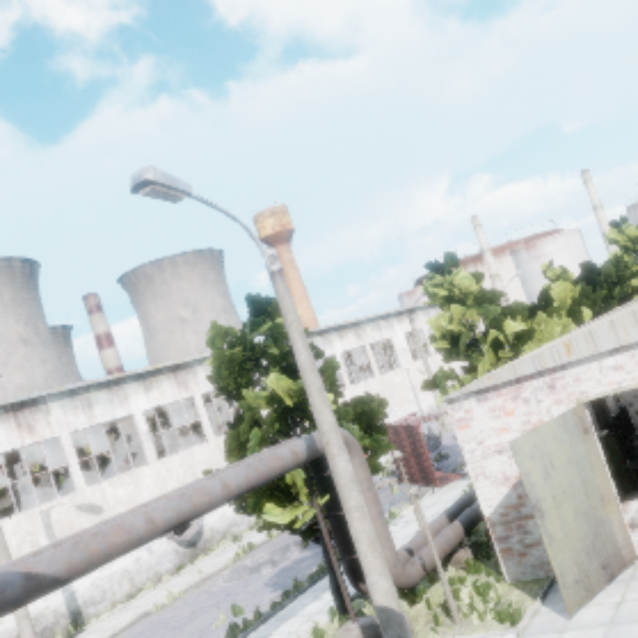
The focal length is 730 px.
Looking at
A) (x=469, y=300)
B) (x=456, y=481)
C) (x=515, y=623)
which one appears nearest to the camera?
(x=515, y=623)

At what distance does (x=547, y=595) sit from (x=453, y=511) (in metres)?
6.50

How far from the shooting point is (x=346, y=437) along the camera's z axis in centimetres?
1817

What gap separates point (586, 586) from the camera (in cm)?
1529

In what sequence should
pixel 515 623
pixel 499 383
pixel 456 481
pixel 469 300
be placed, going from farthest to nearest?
pixel 456 481, pixel 469 300, pixel 499 383, pixel 515 623

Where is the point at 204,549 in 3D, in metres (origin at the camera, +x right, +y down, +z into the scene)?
(-5.49, 11.78, 38.89)

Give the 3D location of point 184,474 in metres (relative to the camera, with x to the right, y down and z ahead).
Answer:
(-6.60, 8.03, 39.40)

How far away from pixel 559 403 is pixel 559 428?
46.2 inches

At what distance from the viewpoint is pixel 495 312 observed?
3149 cm

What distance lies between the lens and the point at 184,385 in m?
41.3

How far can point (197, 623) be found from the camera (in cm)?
2651

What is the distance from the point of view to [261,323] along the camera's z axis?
65.3 feet

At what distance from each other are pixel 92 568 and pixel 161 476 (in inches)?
1047

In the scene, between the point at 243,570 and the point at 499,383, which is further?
the point at 243,570

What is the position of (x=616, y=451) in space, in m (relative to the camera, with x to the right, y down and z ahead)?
(9.46, 4.26, 22.08)

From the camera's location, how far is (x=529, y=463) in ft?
50.2

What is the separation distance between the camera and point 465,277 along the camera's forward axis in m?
32.0

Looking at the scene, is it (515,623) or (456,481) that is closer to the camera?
(515,623)

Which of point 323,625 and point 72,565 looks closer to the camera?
point 72,565

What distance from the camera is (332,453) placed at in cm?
1268

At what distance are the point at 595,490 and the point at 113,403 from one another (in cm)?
2670

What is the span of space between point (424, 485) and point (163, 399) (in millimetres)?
14326

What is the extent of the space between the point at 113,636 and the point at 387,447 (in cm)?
1549
